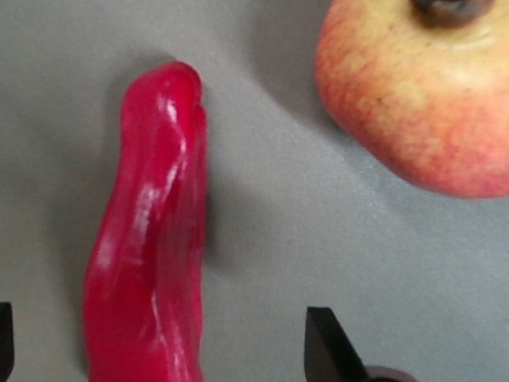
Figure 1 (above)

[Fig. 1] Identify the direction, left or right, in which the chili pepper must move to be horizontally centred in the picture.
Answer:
right
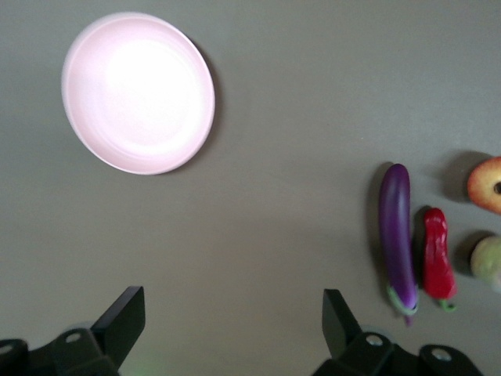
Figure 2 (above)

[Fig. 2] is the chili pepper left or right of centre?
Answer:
right
